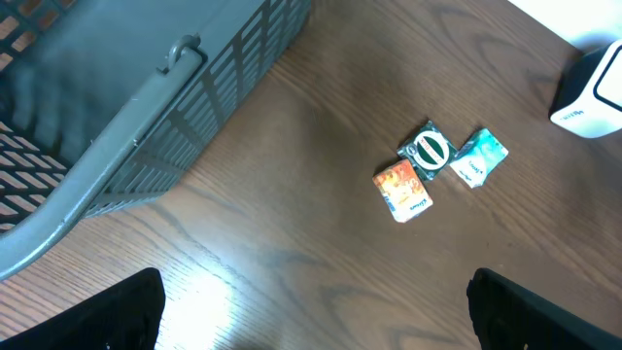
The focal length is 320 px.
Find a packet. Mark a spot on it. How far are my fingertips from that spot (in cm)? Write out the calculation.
Where the fingertips would meet: at (310, 287), depth ≈ 9.5 cm
Packet: at (429, 150), depth ≈ 44.9 cm
Ahead = object depth - fingertip depth = 44.9 - 9.5 = 35.4 cm
Right of the fingertips ≈ 16.6 cm
Down from the fingertips ≈ -7.0 cm
Straight-line distance = sqrt(ahead^2 + right^2 + down^2) = sqrt(35.4^2 + 16.6^2 + (-7.0)^2) = 39.7 cm
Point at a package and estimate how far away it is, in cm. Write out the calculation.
Pixel: (398, 183)
Edge pixels: (389, 167), (416, 215)
Apparent size = sqrt((416 - 389)^2 + (215 - 167)^2) = 55 px
Physical size ≈ 7.6 cm
Depth = focal length * physical size / apparent size = 320 * 7.6 / 55 = 44.2 cm
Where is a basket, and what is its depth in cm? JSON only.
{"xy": [120, 154], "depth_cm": 17.1}
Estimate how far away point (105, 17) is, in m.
0.424
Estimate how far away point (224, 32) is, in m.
0.210
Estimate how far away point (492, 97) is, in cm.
50.3
